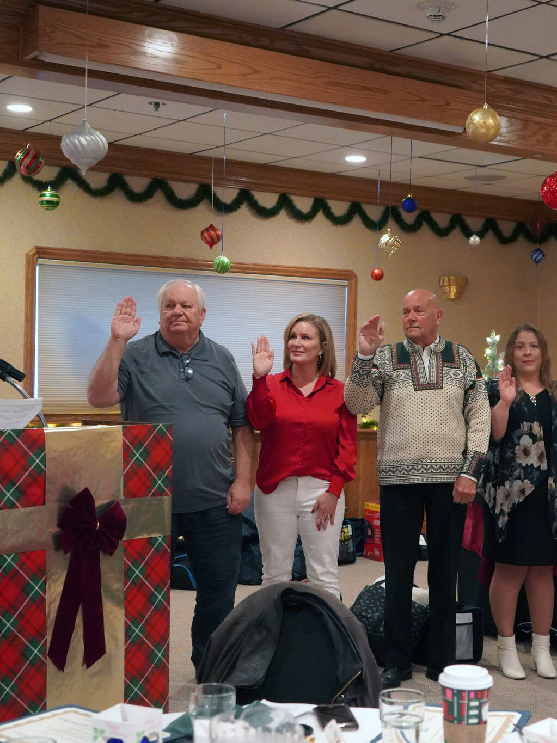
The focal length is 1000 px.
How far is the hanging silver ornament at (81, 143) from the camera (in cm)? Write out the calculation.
Opposite edges: (70, 130), (98, 162)
Real span ≈ 16.3 cm
Apparent span = √((98 − 70)² + (162 − 130)²) = 43 px
Distance from the camera = focal length × real span / apparent span = 1000 × 16.3 / 43 = 379.1 cm
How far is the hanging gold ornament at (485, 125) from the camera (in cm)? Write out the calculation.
Opposite edges: (485, 103), (485, 142)
Real span ≈ 15.4 cm
Apparent span = 142 − 103 = 39 px
Distance from the camera = focal length × real span / apparent span = 1000 × 15.4 / 39 = 394.9 cm
